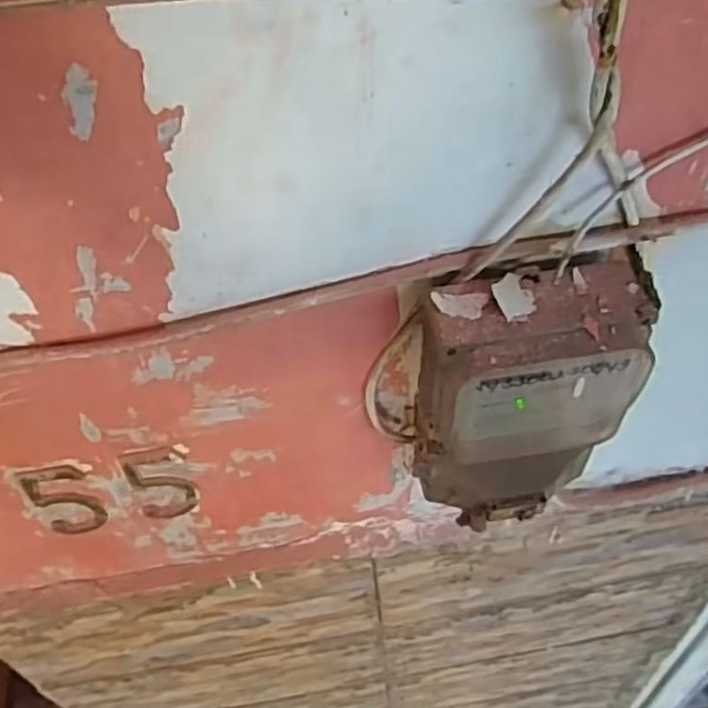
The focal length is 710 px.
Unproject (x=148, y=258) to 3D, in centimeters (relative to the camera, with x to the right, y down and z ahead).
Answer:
(-11.8, -5.5, 40.3)

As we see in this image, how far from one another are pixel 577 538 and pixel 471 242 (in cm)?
42.4

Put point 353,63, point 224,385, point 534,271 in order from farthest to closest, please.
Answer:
1. point 224,385
2. point 534,271
3. point 353,63

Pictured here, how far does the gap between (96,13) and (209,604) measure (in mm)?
574

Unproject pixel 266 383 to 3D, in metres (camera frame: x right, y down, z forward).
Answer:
(-0.062, 0.021, 0.500)

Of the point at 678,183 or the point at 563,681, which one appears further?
the point at 563,681

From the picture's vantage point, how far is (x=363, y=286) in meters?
0.437

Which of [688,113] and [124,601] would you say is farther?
[124,601]

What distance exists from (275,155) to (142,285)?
0.116m

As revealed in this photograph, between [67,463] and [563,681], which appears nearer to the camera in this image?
[67,463]

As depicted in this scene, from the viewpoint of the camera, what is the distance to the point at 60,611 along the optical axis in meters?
0.688

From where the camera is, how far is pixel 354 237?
16.26 inches

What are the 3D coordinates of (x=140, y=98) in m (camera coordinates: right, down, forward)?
(-0.101, -0.120, 0.330)

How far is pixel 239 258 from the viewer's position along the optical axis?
0.412 metres

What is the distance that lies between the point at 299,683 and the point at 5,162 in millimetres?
795

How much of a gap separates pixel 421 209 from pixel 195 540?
0.393 m

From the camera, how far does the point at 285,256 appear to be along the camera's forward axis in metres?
0.416

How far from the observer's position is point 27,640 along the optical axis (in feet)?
2.342

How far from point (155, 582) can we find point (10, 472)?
0.206 m

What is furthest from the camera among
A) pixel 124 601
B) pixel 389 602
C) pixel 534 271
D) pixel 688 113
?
pixel 389 602

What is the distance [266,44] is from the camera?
32.1 cm

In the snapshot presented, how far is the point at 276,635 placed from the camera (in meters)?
0.790

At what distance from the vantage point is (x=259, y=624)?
77.7 cm
